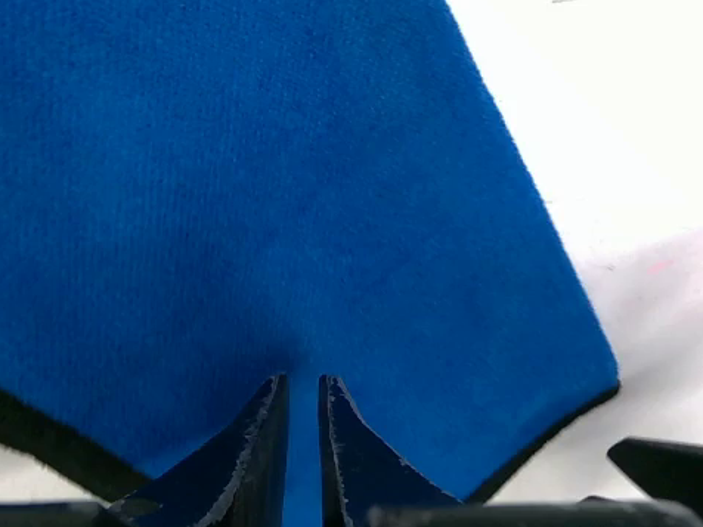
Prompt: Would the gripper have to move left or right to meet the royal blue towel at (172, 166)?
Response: Left

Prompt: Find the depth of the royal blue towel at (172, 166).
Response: 124 mm

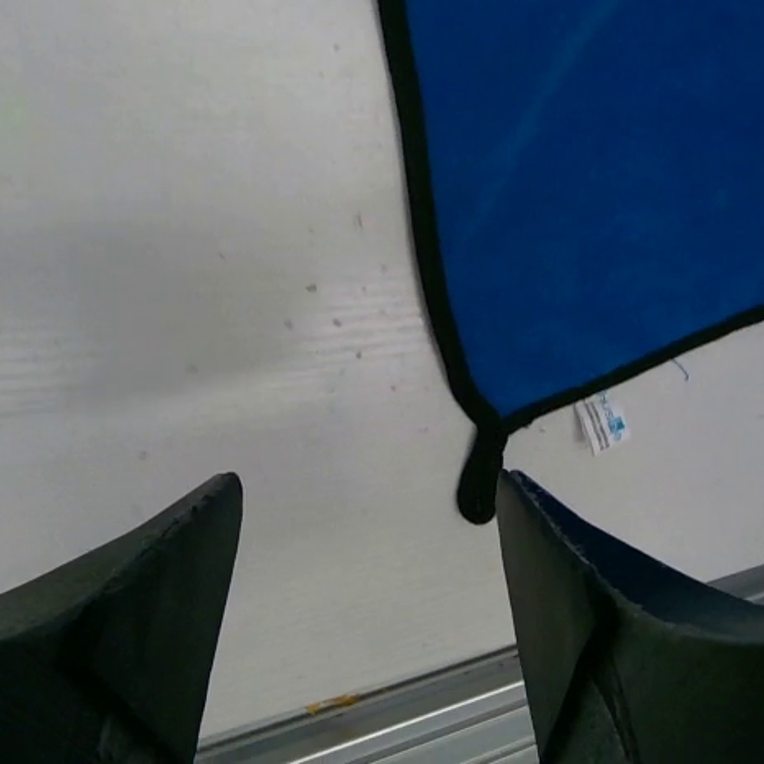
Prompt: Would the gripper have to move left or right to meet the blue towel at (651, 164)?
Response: Right

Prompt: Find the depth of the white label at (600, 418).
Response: 296 mm

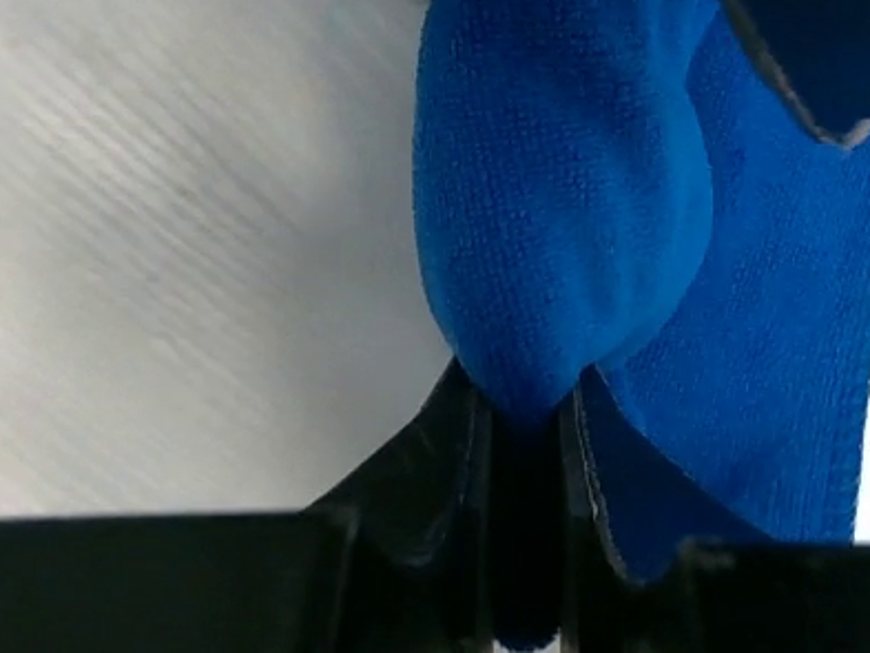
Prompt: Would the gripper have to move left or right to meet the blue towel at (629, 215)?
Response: Right

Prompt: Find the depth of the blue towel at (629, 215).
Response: 121 mm

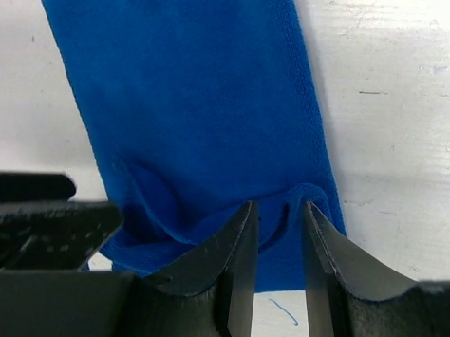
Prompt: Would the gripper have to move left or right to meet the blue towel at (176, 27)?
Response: Left

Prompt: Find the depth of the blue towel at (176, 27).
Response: 191 mm

